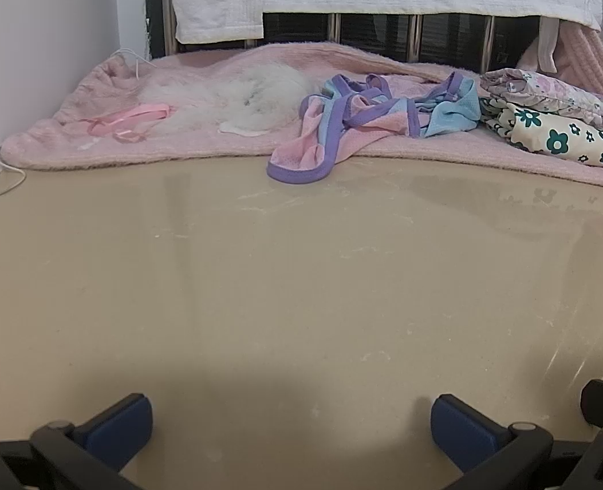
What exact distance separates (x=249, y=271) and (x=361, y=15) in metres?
0.564

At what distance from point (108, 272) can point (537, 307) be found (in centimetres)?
24.6

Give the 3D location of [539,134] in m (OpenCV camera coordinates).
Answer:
(0.256, -0.127, 0.399)

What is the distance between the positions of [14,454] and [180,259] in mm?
175

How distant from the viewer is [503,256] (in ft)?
0.834

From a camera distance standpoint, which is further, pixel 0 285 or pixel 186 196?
pixel 186 196

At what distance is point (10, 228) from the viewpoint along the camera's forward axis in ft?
0.918

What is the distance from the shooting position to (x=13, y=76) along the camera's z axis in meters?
0.408

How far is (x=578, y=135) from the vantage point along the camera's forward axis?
396mm

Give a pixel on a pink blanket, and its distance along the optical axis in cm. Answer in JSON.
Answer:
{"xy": [409, 154], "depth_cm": 38.7}

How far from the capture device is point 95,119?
0.457 meters

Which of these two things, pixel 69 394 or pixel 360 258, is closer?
pixel 69 394

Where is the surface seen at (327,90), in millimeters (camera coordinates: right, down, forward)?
(26, -159, 416)

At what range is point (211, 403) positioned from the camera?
15.6cm

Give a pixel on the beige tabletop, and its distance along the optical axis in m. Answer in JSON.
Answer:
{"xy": [294, 275], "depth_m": 0.230}

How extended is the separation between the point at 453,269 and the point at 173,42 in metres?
0.602

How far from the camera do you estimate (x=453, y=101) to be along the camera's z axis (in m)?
0.465

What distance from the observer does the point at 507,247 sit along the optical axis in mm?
265

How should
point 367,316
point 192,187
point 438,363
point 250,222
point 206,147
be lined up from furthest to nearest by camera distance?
point 206,147 → point 192,187 → point 250,222 → point 367,316 → point 438,363
